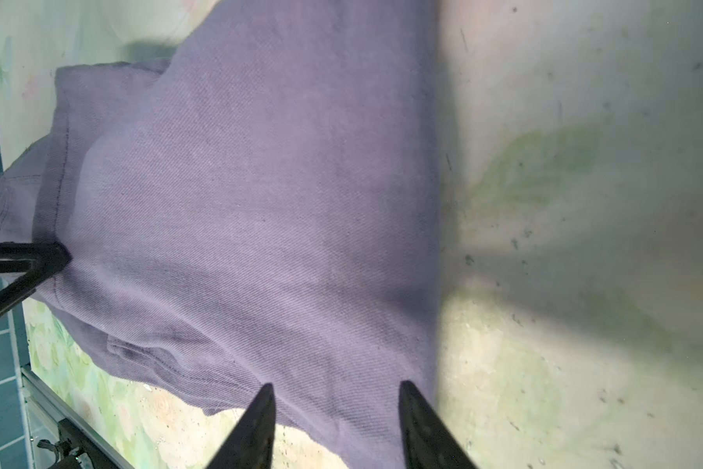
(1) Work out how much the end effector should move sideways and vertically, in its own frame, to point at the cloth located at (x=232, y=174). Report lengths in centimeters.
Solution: It's 4.9 cm left and 5.7 cm up in the gripper's frame.
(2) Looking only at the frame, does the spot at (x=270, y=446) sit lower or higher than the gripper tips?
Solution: In the frame, the spot at (x=270, y=446) appears lower than the gripper tips.
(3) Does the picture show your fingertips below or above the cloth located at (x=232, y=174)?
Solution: In the picture, the fingertips are below the cloth located at (x=232, y=174).
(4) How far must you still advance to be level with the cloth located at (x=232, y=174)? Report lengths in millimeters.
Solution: The cloth located at (x=232, y=174) is 71 mm ahead.
